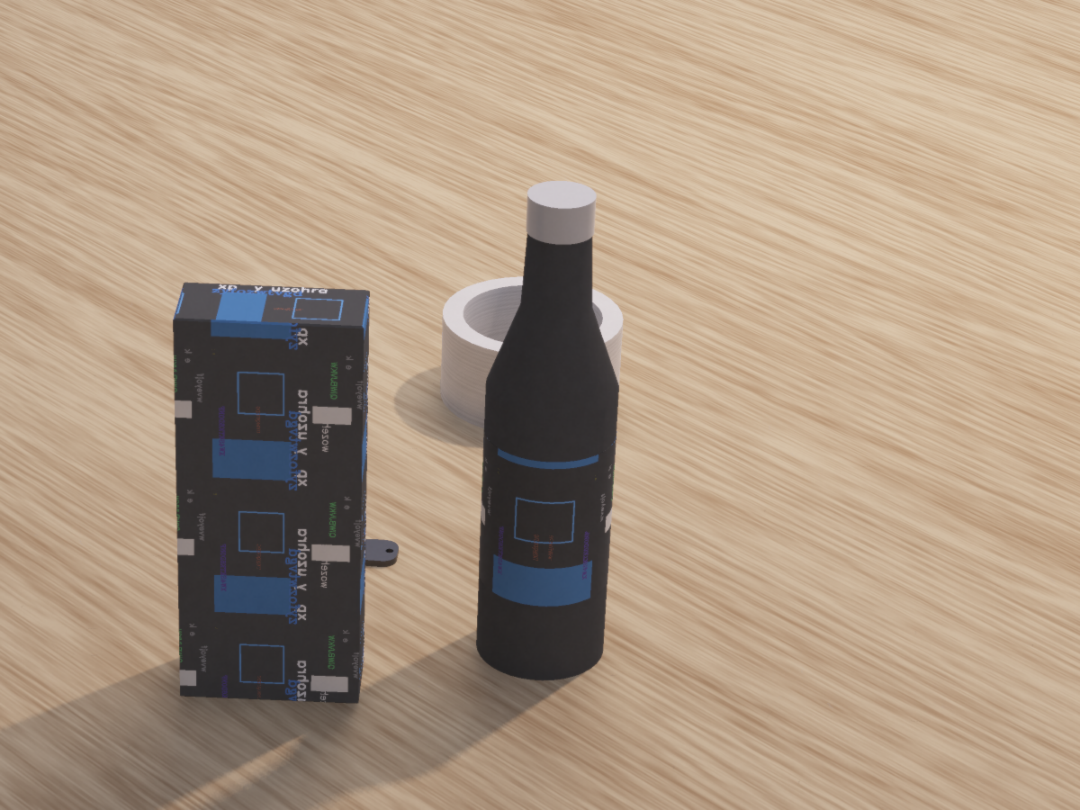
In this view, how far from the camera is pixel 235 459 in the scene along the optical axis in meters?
1.253

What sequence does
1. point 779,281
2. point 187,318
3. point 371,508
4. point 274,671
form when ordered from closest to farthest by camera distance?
point 187,318 < point 274,671 < point 371,508 < point 779,281

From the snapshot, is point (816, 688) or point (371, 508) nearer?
point (816, 688)

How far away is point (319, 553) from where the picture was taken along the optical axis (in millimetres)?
1274

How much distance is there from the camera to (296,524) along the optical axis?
1.267 meters

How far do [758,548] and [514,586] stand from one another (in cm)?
18.2

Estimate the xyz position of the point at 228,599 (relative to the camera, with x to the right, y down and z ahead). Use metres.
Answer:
(-0.139, 0.087, 1.286)

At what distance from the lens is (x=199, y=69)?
199.9 centimetres

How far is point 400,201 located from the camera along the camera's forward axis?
1.814 metres

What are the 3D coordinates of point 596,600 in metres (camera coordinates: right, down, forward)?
(0.026, 0.090, 1.329)

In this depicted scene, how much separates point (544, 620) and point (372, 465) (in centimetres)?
22.0

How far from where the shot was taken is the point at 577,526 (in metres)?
1.300

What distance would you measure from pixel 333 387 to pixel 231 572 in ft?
0.342

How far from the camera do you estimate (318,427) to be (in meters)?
1.245

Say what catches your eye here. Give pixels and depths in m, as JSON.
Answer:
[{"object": "bottle", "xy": [549, 456], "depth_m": 1.280}]

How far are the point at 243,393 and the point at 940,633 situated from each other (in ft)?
1.211

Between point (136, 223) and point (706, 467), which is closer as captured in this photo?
point (706, 467)

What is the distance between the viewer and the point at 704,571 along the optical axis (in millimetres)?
1428
